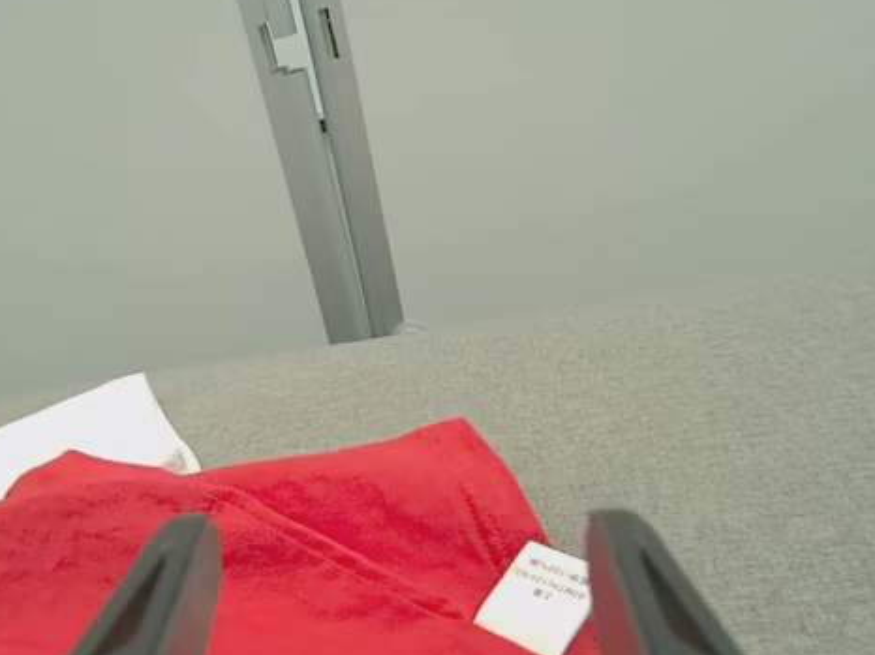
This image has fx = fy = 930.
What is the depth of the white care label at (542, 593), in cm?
26.4
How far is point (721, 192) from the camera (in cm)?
73.6
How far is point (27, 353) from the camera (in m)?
0.862
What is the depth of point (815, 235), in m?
0.746
